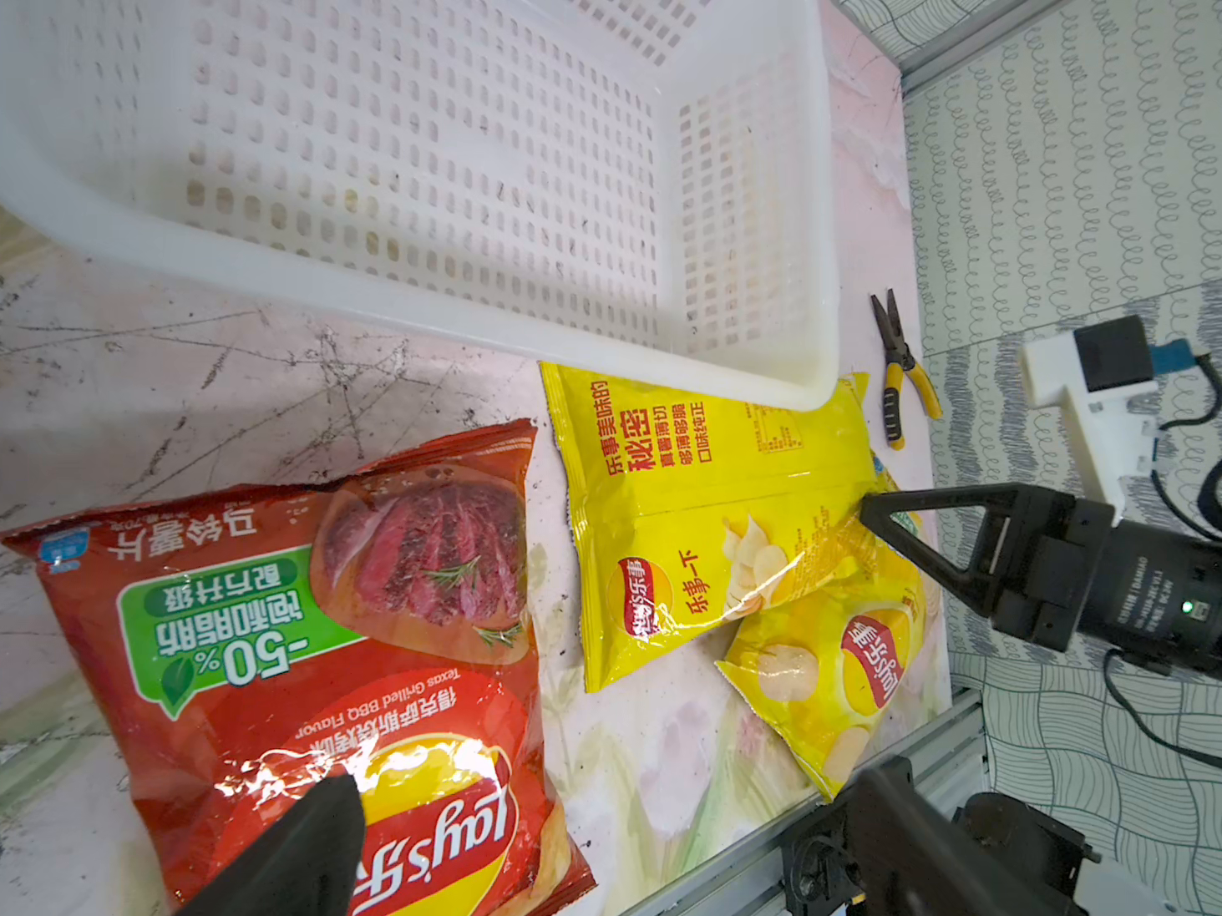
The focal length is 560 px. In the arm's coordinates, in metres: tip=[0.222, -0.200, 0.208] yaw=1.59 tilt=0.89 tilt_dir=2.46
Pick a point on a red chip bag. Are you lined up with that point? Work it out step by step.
Red chip bag: at (296, 631)
Where the gripper would land if lowered straight down: (385, 704)
Error right in the picture ~ -0.028 m
Error up in the picture ~ 0.023 m
Picture right, in the arm's axes = (cos(yaw), sin(yaw)) = (cos(1.59), sin(1.59)) = (-0.019, 1.000)
Picture up, in the arm's axes = (-sin(yaw), cos(yaw)) = (-1.000, -0.019)
Move = error right * picture right + error up * picture up = -0.028 * (-0.019, 1.000) + 0.023 * (-1.000, -0.019) = (-0.022, -0.028) m
Goal = tip + move = (0.222, -0.200) + (-0.022, -0.028) = (0.200, -0.228) m
Length of the move = sqrt((-0.022)**2 + (-0.028)**2) = 0.036 m
Lined up (within 0.02 m)? 0.036 >= 0.02, so no
